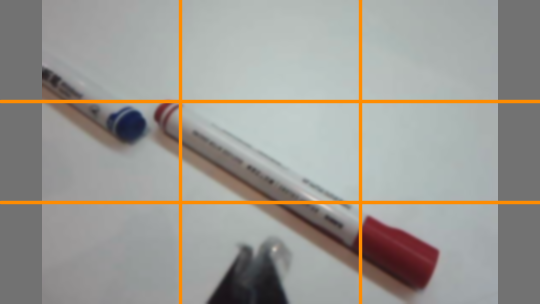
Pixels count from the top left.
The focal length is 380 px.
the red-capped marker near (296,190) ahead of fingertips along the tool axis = 2.4 inches
